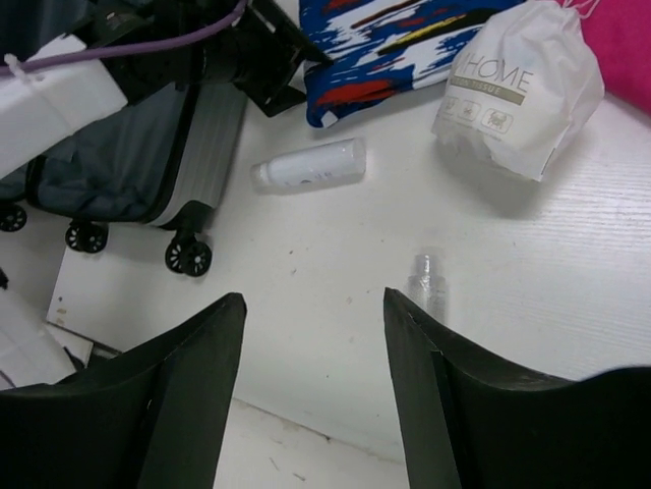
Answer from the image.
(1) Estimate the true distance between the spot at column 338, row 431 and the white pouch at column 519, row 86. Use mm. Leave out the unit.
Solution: 397
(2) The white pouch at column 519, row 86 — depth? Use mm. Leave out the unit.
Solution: 326
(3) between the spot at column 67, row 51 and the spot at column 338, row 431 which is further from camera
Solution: spot at column 338, row 431
